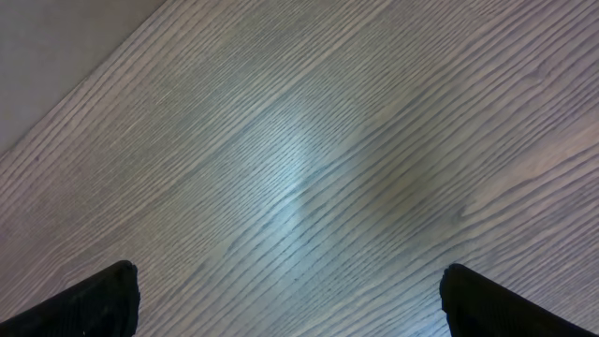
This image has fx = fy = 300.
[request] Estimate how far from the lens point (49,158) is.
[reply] roughly 0.357 m
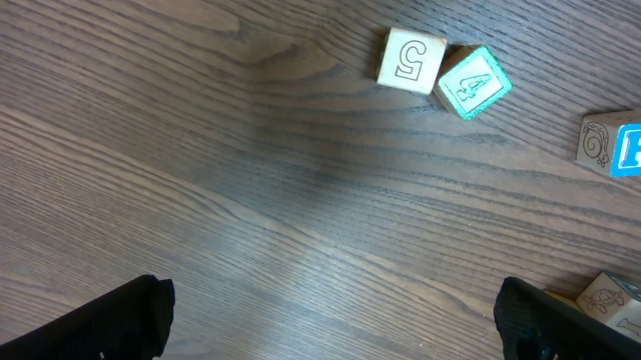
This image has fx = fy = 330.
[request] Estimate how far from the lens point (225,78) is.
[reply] roughly 0.217 m
